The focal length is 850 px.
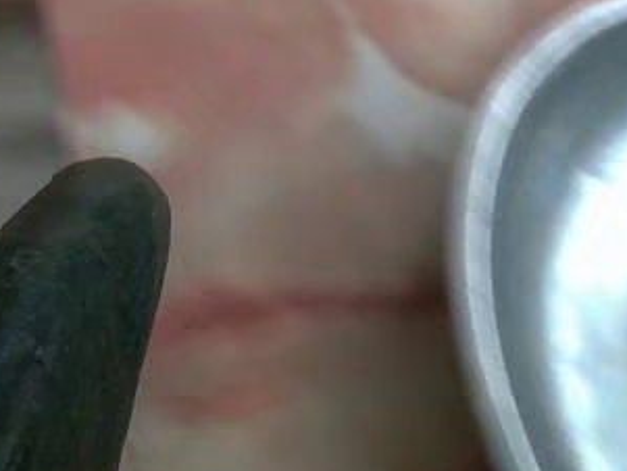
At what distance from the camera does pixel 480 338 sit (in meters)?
0.14

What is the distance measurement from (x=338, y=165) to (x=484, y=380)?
0.237 ft

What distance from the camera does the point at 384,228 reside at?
187 millimetres

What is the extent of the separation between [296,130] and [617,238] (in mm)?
78

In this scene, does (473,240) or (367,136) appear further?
(367,136)

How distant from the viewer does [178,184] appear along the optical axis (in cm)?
18.8

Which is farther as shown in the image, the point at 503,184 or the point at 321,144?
the point at 321,144

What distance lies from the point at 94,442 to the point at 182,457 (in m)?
0.08

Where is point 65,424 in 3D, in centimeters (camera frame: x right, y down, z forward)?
(-2.0, 1.5, 7.1)

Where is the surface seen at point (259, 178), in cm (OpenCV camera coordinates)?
(-1.2, -1.3, 19.1)

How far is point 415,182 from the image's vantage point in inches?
7.65

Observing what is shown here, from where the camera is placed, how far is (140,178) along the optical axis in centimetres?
9.8

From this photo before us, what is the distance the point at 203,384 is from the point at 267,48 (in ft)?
0.30

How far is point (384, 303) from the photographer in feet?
0.58

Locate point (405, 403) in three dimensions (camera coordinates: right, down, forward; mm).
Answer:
(18, 32, 165)

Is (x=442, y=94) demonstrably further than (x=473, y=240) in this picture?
Yes

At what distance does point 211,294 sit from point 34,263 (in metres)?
0.10

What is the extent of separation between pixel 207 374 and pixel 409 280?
46 mm

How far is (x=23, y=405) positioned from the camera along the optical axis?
6.5 cm

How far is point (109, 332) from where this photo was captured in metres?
0.08

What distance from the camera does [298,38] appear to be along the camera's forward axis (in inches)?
8.57
